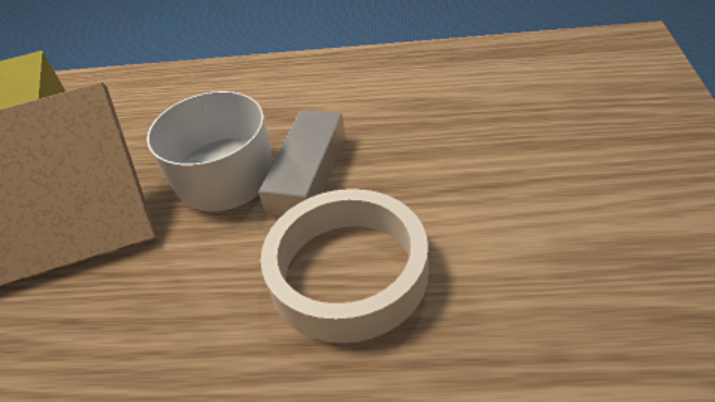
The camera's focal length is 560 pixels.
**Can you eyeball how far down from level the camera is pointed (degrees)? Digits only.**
45

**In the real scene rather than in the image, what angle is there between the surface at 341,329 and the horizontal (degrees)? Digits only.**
90

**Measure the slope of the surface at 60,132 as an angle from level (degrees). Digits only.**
43

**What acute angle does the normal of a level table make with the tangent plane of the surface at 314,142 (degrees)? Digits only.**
90

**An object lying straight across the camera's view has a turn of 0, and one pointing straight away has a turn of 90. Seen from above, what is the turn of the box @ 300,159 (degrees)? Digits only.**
76

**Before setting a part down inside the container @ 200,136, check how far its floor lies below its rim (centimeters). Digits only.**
3.9

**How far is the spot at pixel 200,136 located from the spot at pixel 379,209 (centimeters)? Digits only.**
16.1

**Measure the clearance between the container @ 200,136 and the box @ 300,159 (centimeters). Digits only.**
0.6

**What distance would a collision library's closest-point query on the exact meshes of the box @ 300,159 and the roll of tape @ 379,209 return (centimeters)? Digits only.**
0.4

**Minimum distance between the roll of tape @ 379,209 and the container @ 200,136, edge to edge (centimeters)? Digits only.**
4.6

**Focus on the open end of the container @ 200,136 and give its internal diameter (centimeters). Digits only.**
7.5

